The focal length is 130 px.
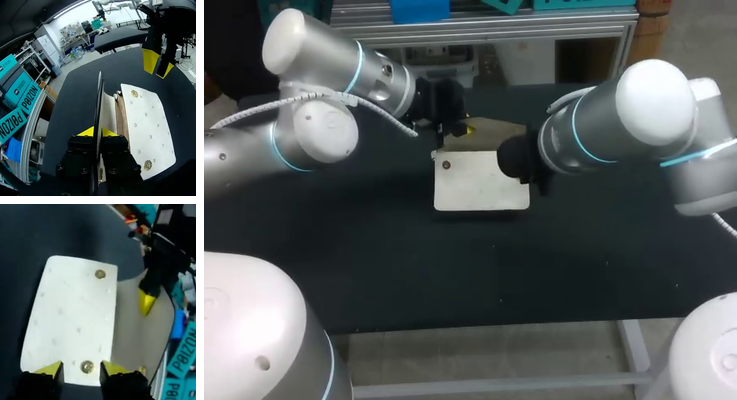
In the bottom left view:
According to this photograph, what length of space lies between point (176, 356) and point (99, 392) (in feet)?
2.13

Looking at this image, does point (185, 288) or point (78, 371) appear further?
point (185, 288)

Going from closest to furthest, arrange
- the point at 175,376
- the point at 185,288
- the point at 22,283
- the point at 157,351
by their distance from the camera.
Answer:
the point at 157,351 → the point at 22,283 → the point at 175,376 → the point at 185,288

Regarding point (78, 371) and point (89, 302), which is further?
point (89, 302)

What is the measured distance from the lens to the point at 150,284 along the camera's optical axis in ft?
0.57

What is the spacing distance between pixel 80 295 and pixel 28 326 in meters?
0.09

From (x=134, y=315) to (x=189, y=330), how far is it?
703 millimetres

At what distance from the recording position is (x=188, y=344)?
0.65 metres

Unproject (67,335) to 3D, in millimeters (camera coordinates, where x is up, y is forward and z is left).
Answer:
(-46, 178, 42)

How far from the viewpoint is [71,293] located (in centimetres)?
20.1

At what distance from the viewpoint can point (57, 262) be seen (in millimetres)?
219

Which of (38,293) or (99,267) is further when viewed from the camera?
(99,267)

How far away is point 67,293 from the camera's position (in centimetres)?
20.0

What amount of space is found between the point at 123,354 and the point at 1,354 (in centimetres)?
20.6

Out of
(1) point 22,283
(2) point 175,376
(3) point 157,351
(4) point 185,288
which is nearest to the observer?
(3) point 157,351

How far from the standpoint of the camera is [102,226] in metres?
0.45

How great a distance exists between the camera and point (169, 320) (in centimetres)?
14.8

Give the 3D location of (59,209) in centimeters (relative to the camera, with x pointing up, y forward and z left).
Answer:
(28.6, 31.7, 10.6)

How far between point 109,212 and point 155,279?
54.8 cm

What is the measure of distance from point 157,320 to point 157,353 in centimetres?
4.6

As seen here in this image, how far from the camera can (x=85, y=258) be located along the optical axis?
0.34 meters

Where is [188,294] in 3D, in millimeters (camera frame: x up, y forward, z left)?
(187, 2227, -1841)

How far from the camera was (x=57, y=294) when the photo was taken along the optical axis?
7.78 inches
